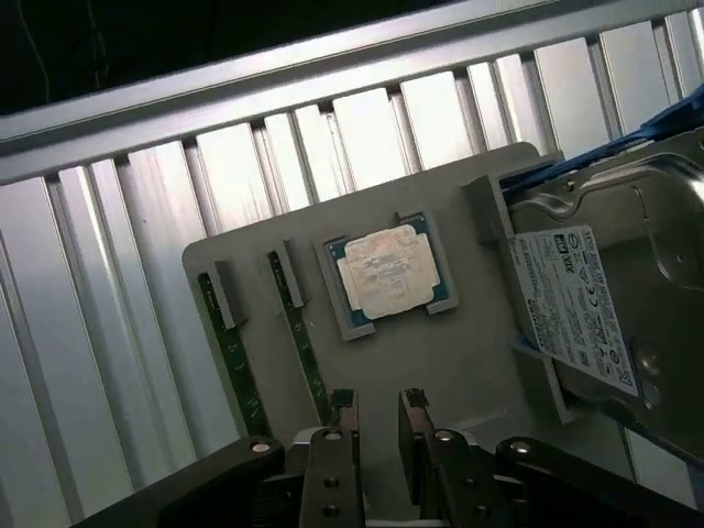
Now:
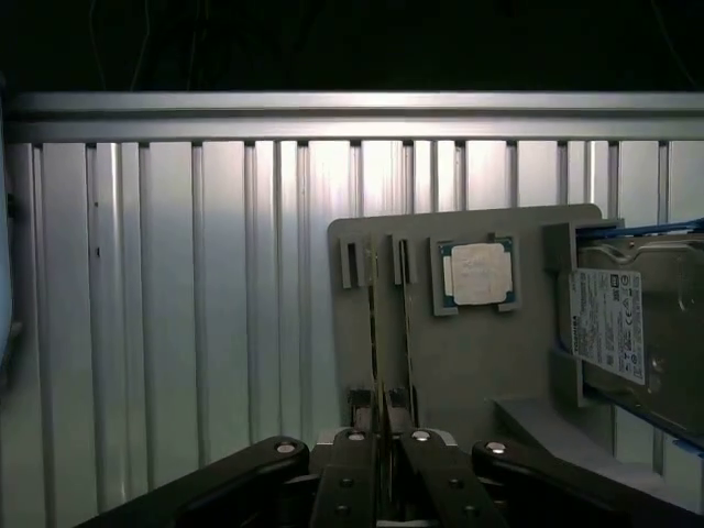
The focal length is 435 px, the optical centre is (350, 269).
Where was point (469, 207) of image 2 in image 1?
[358, 186]
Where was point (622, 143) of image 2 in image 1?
[537, 52]
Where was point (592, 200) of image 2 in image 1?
[519, 137]
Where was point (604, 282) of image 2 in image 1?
[549, 248]
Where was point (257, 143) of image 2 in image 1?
[62, 174]
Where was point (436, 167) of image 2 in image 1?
[302, 145]
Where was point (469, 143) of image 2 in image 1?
[337, 103]
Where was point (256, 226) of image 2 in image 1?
[88, 280]
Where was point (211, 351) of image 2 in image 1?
[72, 459]
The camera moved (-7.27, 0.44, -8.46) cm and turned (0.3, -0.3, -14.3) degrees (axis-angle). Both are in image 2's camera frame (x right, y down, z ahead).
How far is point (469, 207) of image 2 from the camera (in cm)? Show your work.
Same point in image 1: (358, 186)
Lens distortion: small
Corrected for the turn = (358, 186) rotated by (-0.3, 0.3, 14.3) degrees = (380, 193)
Parallax in x = 380 - 469 = -89 px
Pixels from centre = 380 - 350 = 30 px
Depth = (focal length × move right - pixels from centre × move ahead) / parallax = (435 × (-7.27) - 30 × (-8.46)) / (-89) = (-3162.45 - (-253.8)) / (-89) = -2908.65 / (-89) = 32.7 cm
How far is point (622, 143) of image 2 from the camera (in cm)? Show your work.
Same point in image 1: (537, 52)
Lens distortion: small
Corrected for the turn = (537, 52) rotated by (-0.3, 0.3, 14.3) degrees = (587, 107)
Parallax in y = 107 - 143 = -36 px
Pixels from centre = 107 - 269 = -162 px
Depth = (focal length × move down - pixels from centre × move ahead) / parallax = (435 × 0.44 - (-162) × (-8.46)) / (-36) = (191.4 - 1370.52) / (-36) = -1179.12 / (-36) = 32.8 cm
